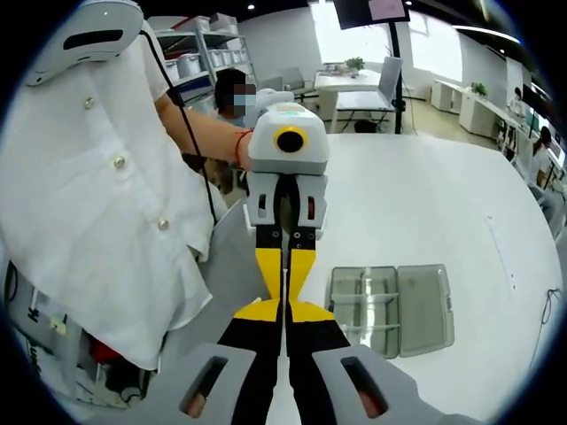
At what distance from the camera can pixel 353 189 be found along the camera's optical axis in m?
0.48

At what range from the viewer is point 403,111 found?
69.8 centimetres

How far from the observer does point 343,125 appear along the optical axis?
2.32m

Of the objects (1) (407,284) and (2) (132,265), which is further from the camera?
(1) (407,284)

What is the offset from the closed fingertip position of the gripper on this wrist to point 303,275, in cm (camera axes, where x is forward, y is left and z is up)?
(2.6, -1.2, 1.2)

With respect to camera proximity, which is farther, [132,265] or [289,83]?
[289,83]

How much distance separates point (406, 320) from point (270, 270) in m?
0.26

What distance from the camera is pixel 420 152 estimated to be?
21.27 inches

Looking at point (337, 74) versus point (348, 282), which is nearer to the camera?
point (348, 282)

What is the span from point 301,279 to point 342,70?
129.41 inches

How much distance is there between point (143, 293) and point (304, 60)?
15.269ft

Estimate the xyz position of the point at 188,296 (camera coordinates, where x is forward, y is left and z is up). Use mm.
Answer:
(202, 122, -101)

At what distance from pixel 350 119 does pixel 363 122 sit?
63.3cm

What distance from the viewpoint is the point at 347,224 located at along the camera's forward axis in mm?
414

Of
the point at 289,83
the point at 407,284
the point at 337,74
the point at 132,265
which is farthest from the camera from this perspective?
the point at 289,83

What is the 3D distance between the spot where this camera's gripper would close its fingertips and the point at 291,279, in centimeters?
2.5

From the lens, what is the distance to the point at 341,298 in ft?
0.95

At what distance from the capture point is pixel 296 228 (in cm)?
16.5

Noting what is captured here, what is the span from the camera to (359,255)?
35.5cm

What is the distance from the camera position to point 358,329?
259 mm

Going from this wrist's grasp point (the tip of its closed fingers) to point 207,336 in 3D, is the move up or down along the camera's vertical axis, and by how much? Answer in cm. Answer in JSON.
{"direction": "down", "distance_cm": 11.4}

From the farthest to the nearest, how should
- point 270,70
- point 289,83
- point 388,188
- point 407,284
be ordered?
1. point 270,70
2. point 289,83
3. point 388,188
4. point 407,284

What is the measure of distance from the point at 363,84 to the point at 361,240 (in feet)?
6.77

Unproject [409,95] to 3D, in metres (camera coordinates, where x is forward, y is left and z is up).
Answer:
(2.953, -2.950, 2.856)

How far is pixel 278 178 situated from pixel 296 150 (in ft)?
0.12

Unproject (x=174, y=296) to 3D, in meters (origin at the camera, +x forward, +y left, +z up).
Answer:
(0.177, 0.128, -0.093)

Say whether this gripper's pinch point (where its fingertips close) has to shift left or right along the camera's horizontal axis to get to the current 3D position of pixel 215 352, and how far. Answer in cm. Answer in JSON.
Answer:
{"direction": "left", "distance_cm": 2.9}
